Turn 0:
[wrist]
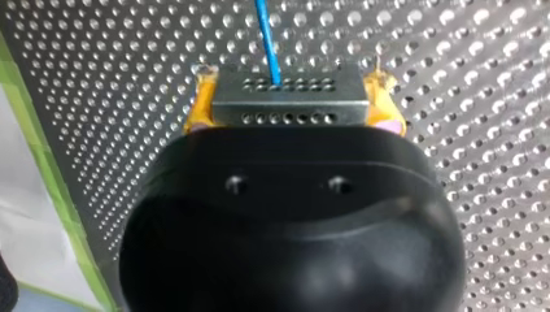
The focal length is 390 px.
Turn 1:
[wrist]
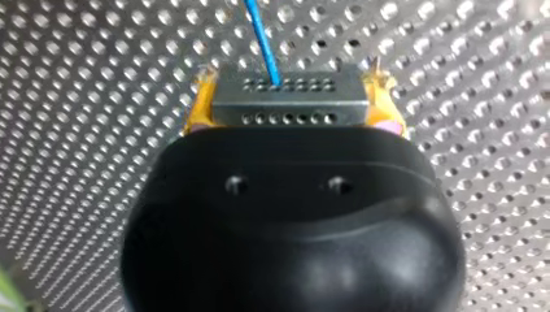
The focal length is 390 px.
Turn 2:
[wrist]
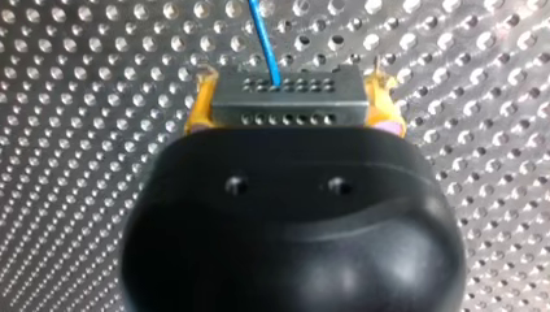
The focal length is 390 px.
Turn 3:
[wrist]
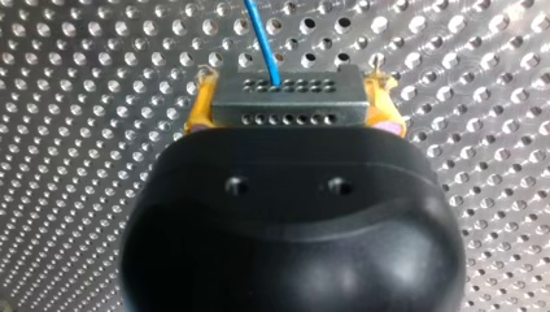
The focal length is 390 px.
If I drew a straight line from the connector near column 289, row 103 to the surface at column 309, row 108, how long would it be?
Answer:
6 mm.
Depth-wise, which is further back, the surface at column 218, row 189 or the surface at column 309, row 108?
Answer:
The surface at column 309, row 108.
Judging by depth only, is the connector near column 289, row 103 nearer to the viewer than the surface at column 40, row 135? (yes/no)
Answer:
Yes.
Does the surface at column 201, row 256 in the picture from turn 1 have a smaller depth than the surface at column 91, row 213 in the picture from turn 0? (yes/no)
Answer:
Yes.
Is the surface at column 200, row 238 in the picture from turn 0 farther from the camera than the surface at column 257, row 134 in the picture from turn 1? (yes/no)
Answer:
No.
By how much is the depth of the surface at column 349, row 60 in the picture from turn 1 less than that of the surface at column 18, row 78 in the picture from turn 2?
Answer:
50 mm.
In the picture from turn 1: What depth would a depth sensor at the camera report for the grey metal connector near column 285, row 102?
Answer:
117 mm.
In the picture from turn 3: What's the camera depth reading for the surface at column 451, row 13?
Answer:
206 mm.
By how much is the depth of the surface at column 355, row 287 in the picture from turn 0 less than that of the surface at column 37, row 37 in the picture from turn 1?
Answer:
225 mm.
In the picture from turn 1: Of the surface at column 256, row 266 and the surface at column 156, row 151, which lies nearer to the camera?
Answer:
The surface at column 256, row 266.
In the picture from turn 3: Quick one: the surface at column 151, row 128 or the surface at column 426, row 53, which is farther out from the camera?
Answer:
The surface at column 151, row 128.
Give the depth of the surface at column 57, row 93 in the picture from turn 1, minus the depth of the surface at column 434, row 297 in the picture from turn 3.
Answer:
247 mm.
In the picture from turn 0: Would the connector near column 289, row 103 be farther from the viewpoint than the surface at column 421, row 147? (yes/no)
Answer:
No.
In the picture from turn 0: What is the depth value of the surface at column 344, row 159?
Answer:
83 mm.
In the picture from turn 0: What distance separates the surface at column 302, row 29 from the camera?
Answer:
291 mm.
